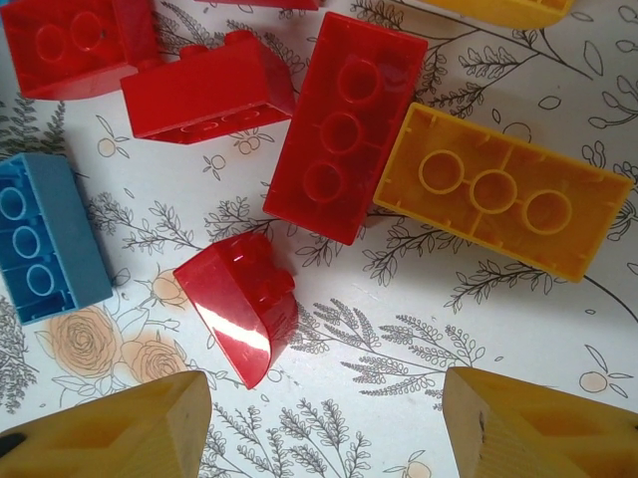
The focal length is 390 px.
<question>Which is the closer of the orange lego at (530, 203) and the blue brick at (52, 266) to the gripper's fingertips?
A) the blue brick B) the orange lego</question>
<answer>B) the orange lego</answer>
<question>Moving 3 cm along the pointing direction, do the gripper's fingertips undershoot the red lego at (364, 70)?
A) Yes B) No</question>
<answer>A) Yes</answer>
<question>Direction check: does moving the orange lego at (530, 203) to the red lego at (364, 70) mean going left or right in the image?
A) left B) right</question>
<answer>A) left</answer>
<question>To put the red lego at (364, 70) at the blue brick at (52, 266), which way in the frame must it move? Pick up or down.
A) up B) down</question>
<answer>B) down</answer>
